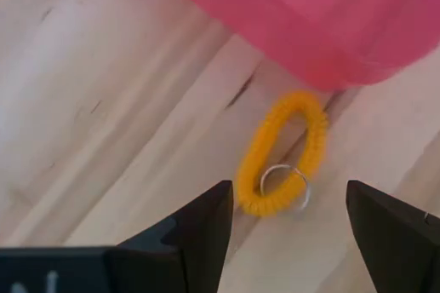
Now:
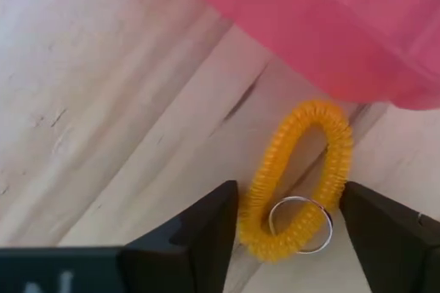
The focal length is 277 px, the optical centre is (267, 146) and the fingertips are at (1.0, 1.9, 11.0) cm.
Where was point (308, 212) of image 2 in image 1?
[292, 178]
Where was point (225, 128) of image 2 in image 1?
[227, 113]
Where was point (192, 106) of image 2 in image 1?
[202, 97]
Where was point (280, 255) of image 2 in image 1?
[269, 213]
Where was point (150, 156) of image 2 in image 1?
[167, 138]
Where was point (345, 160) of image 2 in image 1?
[322, 137]
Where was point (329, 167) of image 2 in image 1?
[309, 143]
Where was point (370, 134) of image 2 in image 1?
[345, 113]
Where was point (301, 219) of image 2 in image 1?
[286, 184]
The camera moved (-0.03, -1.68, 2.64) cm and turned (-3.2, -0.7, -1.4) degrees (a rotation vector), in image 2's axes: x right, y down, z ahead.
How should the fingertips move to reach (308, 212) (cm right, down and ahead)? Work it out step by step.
Match in image 1: (292, 178)
Lens distortion: small
Corrected for the turn = (292, 178) rotated by (3.2, 0.7, 1.4) degrees = (295, 163)
Shift in y = 163 - 212 = -49 px
Pixels from centre = 163 - 146 = 17 px
Depth = (focal length * move down - pixels from centre * move ahead) / shift = (277 * (-1.68) - 17 * 2.64) / (-49) = (-465.36 - 44.88) / (-49) = -510.24 / (-49) = 10.4 cm
Right of the camera = (x - centre x) * depth / focal length = (308 - 267) * 10.4 / 277 = 1.5 cm
Down from the camera = (y - centre y) * depth / focal length = (212 - 146) * 10.4 / 277 = 2.5 cm
From the fingertips = (right, down, depth) - fingertips = (1.5, 2.5, 10.4) - (1.0, 1.9, 11.0) = (0.5, 0.6, -0.6) cm
If I closed now, would that point be between the fingertips? yes
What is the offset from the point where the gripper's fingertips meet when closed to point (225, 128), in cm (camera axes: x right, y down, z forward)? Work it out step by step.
Match in image 1: (227, 113)
Lens distortion: small
Corrected for the turn = (227, 113) rotated by (3.2, 0.7, 1.4) degrees = (231, 96)
Shift in y = 96 - 128 = -32 px
Pixels from centre = 96 - 146 = -50 px
Depth = (focal length * move down - pixels from centre * move ahead) / shift = (277 * (-1.68) - (-50) * 2.64) / (-32) = (-465.36 - (-132)) / (-32) = -333.36 / (-32) = 10.4 cm
Right of the camera = (x - centre x) * depth / focal length = (225 - 267) * 10.4 / 277 = -1.6 cm
Down from the camera = (y - centre y) * depth / focal length = (128 - 146) * 10.4 / 277 = -0.7 cm
From the fingertips = (right, down, depth) - fingertips = (-1.6, -0.7, 10.4) - (1.0, 1.9, 11.0) = (-2.6, -2.6, -0.6) cm
If I closed now, would that point be between the fingertips? no
